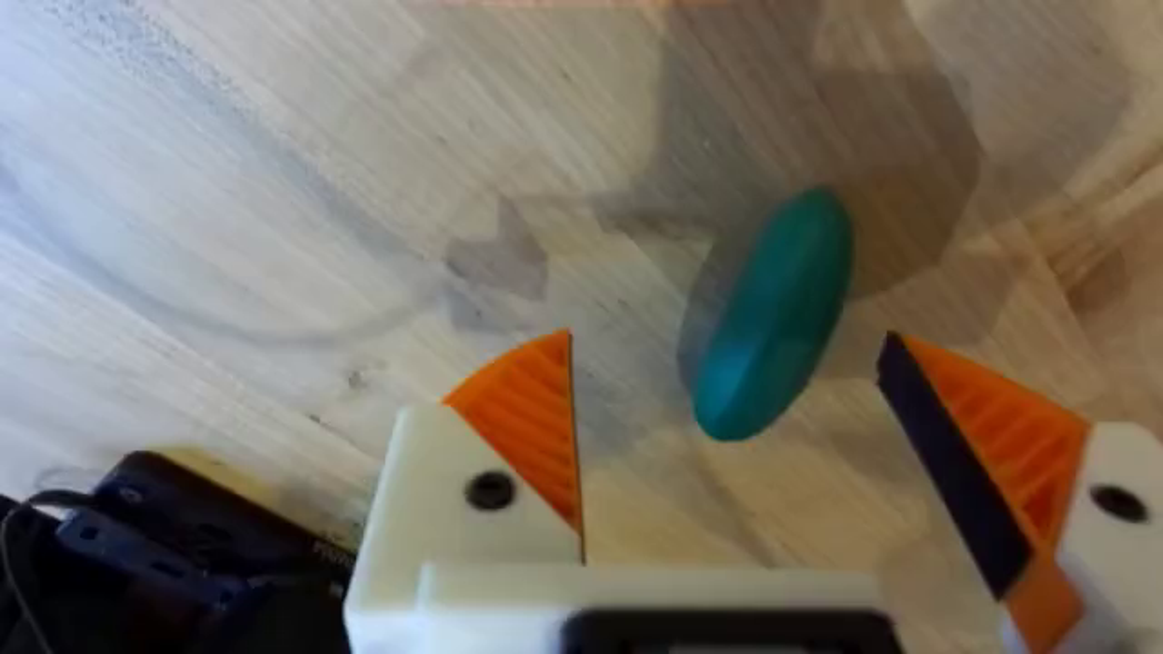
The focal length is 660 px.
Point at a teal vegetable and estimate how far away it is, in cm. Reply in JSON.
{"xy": [773, 313], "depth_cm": 18.9}
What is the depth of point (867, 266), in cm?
21.1
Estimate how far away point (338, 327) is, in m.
0.226
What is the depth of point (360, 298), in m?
0.218
